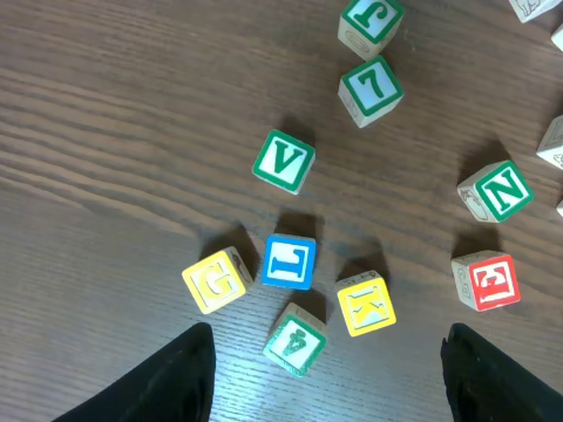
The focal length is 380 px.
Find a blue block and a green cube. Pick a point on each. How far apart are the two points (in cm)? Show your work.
Blue block: pixel (291, 251), depth ≈ 23.2 cm
Green cube: pixel (285, 158), depth ≈ 23.3 cm
Offset in the image plane ≈ 5.7 cm
Depth offset = 23.3 - 23.2 = 0.1 cm
Distance = √(offset in the image plane² + depth offset²) = √(5.7² + 0.1²) = 5.7 cm
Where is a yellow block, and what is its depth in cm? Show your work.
Pixel: (364, 298)
Edges: (359, 284), (374, 330)
Size in pixels = √((374 - 359)² + (330 - 284)²) = 48 px
Physical size ≈ 3.0 cm
Distance = focal length × physical size / size in pixels = 380 × 3.0 / 48 = 23.8 cm
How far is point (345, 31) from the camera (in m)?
0.248
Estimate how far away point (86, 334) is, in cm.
25.7
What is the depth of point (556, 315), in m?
0.268
